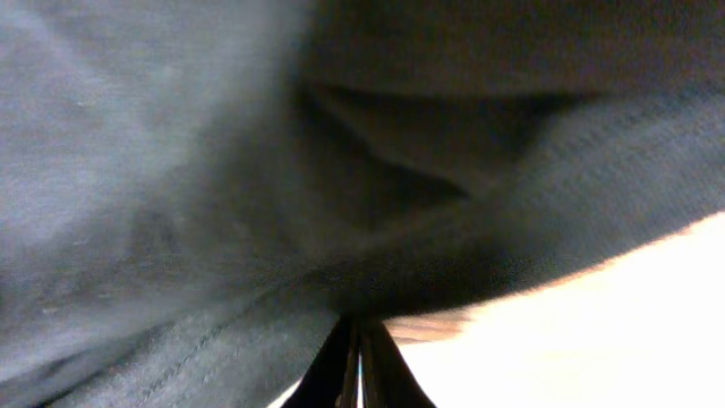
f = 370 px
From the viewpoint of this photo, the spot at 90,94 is 10.8 cm away.
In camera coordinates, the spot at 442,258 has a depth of 10.5 cm.
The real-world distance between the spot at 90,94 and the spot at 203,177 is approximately 4.1 cm.
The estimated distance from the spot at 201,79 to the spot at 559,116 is 9.6 cm.
